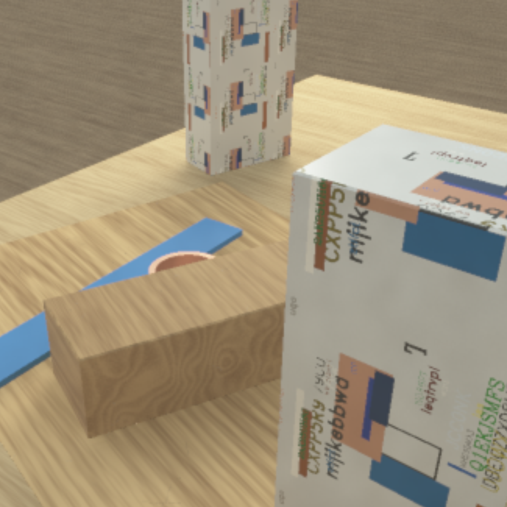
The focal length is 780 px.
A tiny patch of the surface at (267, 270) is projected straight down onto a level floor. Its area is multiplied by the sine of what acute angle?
90 deg
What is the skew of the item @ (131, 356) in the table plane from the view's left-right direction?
29 deg
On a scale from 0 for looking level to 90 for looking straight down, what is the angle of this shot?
28 deg
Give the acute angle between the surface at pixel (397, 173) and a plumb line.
90 deg
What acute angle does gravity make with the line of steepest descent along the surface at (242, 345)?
0 deg
